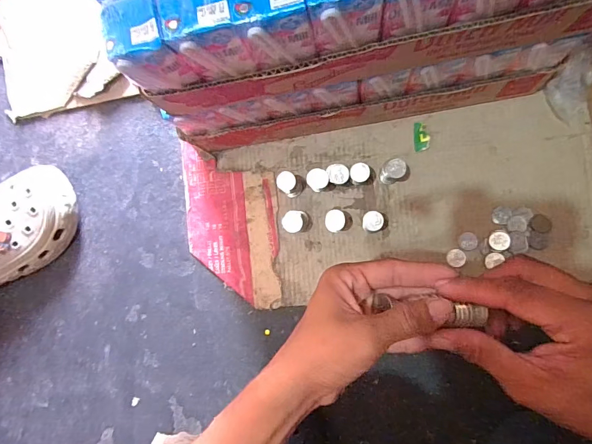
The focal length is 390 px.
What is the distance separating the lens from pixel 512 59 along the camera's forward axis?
0.377 metres

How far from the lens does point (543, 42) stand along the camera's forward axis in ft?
1.126

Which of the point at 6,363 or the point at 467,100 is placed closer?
the point at 467,100

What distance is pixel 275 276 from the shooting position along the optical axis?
497 mm

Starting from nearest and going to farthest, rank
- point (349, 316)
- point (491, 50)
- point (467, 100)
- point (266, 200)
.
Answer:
point (349, 316)
point (491, 50)
point (467, 100)
point (266, 200)

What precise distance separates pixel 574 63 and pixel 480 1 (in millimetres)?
205

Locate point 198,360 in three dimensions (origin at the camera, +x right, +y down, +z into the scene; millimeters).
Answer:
(-128, 182, 511)

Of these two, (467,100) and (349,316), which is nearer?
(349,316)

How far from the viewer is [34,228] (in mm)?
507

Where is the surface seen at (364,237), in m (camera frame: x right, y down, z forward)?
(0.085, 0.019, 0.483)

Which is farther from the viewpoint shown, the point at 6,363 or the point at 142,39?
the point at 6,363

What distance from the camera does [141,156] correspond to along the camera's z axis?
53.9 cm

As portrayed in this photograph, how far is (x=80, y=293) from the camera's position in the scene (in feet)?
1.788

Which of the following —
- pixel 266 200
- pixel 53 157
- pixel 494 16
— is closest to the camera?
pixel 494 16

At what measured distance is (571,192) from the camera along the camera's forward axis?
44.8 cm

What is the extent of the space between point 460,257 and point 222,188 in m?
0.309

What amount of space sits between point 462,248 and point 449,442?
0.223 meters

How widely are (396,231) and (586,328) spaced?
10.65 inches

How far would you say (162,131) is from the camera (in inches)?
21.19

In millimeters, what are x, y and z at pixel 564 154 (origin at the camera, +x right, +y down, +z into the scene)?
(312, -79, 452)

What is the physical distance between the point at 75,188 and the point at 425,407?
543mm

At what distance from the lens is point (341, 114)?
45.1cm

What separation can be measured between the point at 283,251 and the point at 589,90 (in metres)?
0.397
